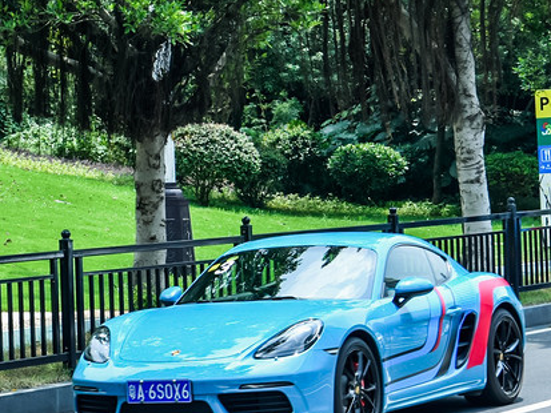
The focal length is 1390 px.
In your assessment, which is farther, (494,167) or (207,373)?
(494,167)

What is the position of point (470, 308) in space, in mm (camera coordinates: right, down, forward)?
(1526, 807, 11239)

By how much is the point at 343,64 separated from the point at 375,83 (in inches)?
286

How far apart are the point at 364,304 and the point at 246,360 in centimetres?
126

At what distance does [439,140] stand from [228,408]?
3069 centimetres

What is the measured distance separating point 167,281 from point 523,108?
29462 millimetres

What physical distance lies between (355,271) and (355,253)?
273 millimetres

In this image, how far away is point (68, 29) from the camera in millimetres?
18150

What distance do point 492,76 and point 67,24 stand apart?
1213 centimetres

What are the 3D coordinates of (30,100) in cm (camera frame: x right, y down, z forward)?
(-840, -365, 4707)

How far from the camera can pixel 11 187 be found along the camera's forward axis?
34.0 meters

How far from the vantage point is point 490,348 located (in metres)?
11.4

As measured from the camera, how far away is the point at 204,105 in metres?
18.0

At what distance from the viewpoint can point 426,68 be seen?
25.6m

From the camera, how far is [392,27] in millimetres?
29797

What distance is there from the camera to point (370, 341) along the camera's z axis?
9.91 metres

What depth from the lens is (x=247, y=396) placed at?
29.8 ft

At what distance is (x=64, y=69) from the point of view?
20.0 metres

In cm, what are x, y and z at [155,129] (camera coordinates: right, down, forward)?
(-152, -97, 1755)
